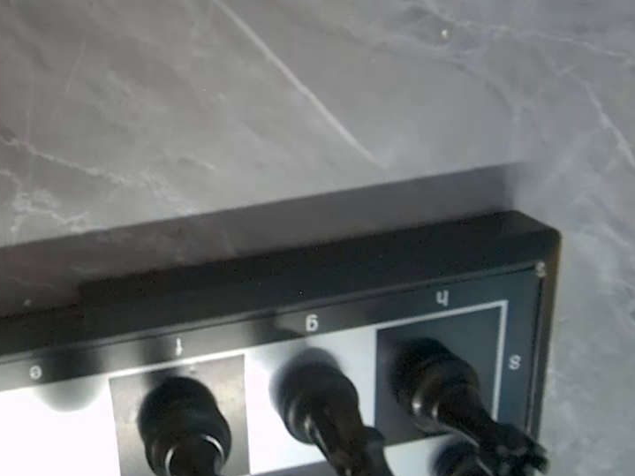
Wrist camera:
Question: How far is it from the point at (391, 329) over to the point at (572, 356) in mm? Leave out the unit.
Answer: 73

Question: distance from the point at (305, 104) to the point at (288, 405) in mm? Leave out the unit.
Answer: 65

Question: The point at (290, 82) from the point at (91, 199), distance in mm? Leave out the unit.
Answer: 53

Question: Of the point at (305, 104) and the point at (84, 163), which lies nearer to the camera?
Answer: point at (84, 163)

